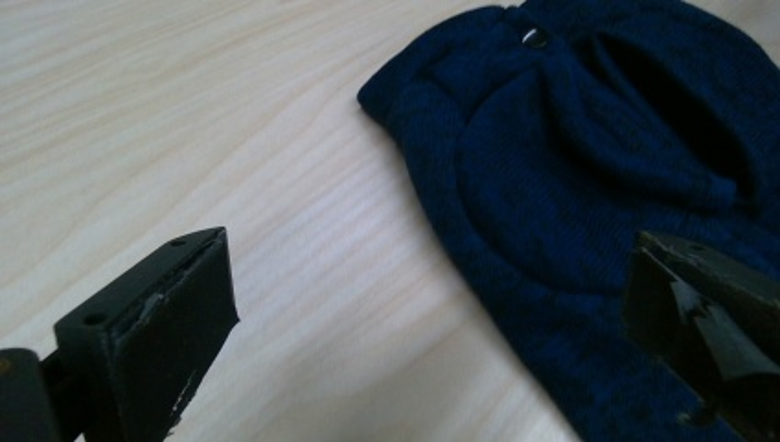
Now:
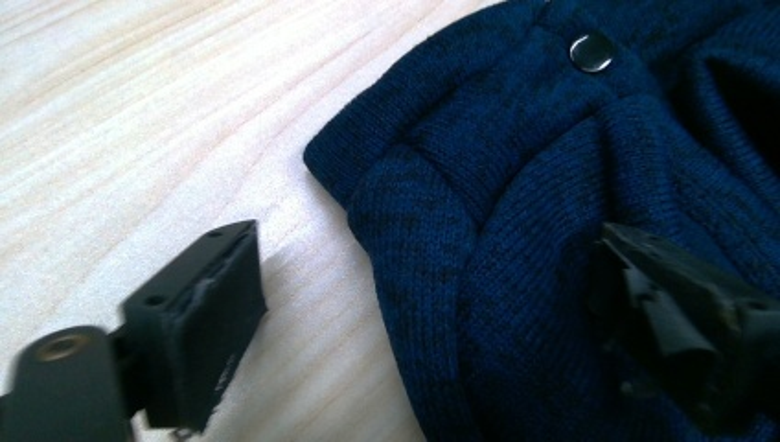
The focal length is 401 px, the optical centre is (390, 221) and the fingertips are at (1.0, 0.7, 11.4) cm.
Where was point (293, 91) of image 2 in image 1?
[347, 66]
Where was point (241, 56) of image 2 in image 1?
[313, 46]
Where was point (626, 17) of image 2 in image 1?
[555, 18]
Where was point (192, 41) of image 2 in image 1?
[280, 38]
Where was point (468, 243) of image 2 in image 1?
[461, 122]
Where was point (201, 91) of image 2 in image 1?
[287, 65]
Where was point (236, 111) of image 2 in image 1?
[310, 76]
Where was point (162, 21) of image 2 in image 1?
[263, 26]
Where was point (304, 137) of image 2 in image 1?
[356, 88]
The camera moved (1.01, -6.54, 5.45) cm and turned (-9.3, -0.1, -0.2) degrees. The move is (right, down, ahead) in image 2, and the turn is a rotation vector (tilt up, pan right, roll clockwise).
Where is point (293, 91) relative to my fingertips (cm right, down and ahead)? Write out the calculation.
Same point in image 1: (347, 66)
Lens distortion: small
Without the rotation = (347, 66) rotated by (9.3, 0.1, 0.2) degrees = (345, -15)
Disparity in y = -15 - 91 = -106 px
Pixels from centre = -15 - 221 = -236 px
Depth = (focal length × move down - pixels from centre × move ahead) / disparity = (401 × (-6.54) - (-236) × 5.45) / (-106) = (-2622.54 - (-1286.2)) / (-106) = -1336.34 / (-106) = 12.6 cm
Right of the camera = (x - centre x) × depth / focal length = (293 - 390) × 12.6 / 401 = -3.0 cm
Down from the camera = (y - centre y) × depth / focal length = (91 - 221) × 12.6 / 401 = -4.1 cm
From the fingertips = (right, down, depth) - fingertips = (-3.0, -4.1, 12.6) - (1.0, 0.7, 11.4) = (-4.0, -4.8, 1.2) cm
Is that point where the fingertips would close? no
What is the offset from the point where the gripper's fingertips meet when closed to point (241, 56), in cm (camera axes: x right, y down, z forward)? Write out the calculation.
Same point in image 1: (313, 46)
Lens distortion: small
Without the rotation = (313, 46) rotated by (9.3, 0.1, 0.2) degrees = (308, -38)
Disparity in y = -38 - 56 = -94 px
Pixels from centre = -38 - 221 = -259 px
Depth = (focal length × move down - pixels from centre × move ahead) / disparity = (401 × (-6.54) - (-259) × 5.45) / (-94) = (-2622.54 - (-1411.55)) / (-94) = -1210.99 / (-94) = 12.9 cm
Right of the camera = (x - centre x) × depth / focal length = (241 - 390) × 12.9 / 401 = -4.8 cm
Down from the camera = (y - centre y) × depth / focal length = (56 - 221) × 12.9 / 401 = -5.3 cm
From the fingertips = (right, down, depth) - fingertips = (-4.8, -5.3, 12.9) - (1.0, 0.7, 11.4) = (-5.8, -6.0, 1.5) cm
Is that point where the fingertips would close? no
